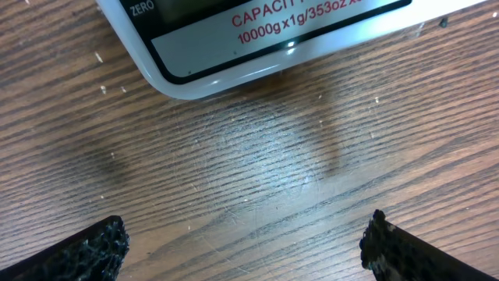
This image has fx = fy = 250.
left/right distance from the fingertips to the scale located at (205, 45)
Left: 1.1 centimeters
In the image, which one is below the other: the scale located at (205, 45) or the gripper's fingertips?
The gripper's fingertips
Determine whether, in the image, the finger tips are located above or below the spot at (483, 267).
Above
